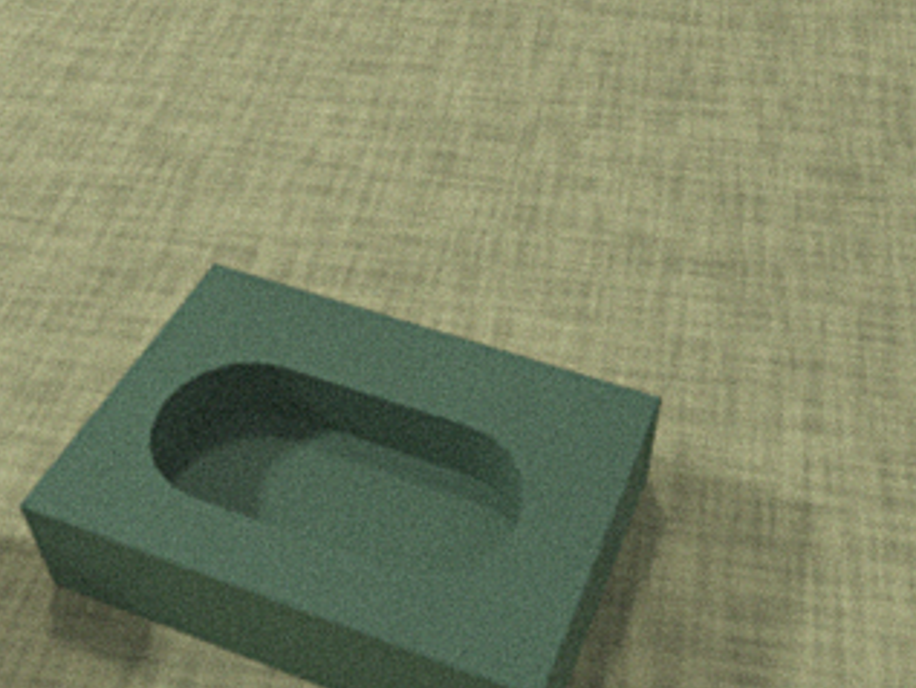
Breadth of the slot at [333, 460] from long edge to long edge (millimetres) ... 41
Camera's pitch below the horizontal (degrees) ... 47
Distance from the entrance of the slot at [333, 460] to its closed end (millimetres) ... 19
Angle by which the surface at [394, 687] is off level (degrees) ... 90
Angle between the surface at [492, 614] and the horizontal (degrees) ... 0
